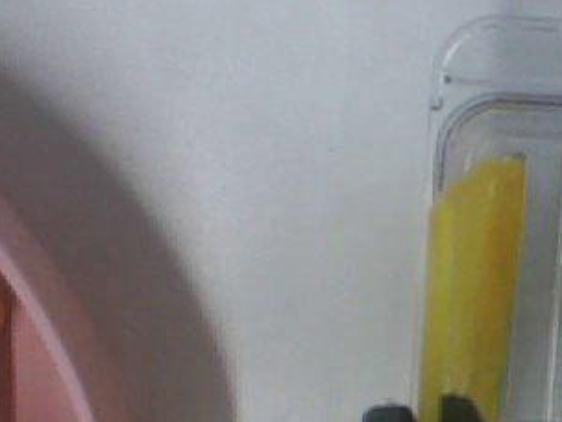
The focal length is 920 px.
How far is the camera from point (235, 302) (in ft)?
0.63

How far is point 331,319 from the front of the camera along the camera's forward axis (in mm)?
190

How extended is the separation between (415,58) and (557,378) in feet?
0.23

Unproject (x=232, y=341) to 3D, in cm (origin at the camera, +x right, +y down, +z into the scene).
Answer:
(-1.0, 2.7, 19.4)

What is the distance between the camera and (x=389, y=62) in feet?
0.60

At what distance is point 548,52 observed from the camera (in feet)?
0.58

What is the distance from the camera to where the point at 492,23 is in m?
0.18

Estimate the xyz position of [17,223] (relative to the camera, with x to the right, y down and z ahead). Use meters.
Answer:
(-0.048, 0.002, 0.178)

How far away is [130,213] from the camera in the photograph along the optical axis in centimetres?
19.5

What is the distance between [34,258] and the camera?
170 mm

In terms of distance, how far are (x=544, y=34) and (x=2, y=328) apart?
11.9cm

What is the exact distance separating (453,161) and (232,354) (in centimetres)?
6.1

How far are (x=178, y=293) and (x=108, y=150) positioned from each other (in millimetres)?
32

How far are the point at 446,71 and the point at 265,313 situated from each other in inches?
2.43

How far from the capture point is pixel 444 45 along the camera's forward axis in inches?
7.06

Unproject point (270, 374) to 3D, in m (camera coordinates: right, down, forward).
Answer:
(-0.002, 0.034, 0.193)

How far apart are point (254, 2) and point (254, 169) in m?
0.03

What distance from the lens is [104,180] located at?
195mm
